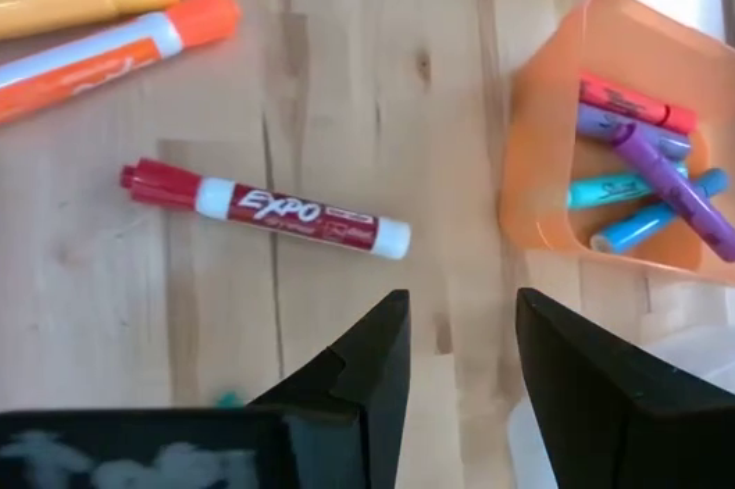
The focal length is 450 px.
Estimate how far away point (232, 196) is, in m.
0.186
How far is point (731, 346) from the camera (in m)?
0.252
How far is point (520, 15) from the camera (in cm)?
27.0
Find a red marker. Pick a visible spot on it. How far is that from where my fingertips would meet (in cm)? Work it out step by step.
Where the fingertips would meet: at (473, 312), depth ≈ 10.9 cm
Red marker: at (164, 185), depth ≈ 17.7 cm
Ahead = object depth − fingertip depth = 17.7 − 10.9 = 6.8 cm
Right of the fingertips ≈ -11.5 cm
Down from the fingertips ≈ -3.8 cm
Total distance = √(ahead² + right² + down²) = √(6.8² + (-11.5)² + (-3.8)²) = 13.9 cm
